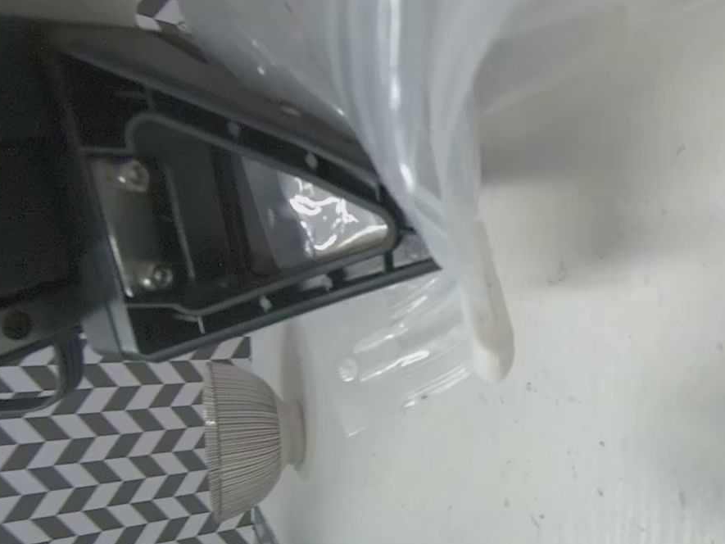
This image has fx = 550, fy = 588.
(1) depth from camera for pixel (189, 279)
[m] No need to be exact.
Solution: 0.15 m, roughly.
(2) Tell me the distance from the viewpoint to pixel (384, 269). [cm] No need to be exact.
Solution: About 14 cm.
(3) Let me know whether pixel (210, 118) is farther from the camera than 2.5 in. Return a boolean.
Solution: true
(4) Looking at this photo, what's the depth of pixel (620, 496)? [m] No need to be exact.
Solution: 0.12 m or so.
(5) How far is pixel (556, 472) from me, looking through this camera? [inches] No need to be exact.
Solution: Somewhere near 6 in.
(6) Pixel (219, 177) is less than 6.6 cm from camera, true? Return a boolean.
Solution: false
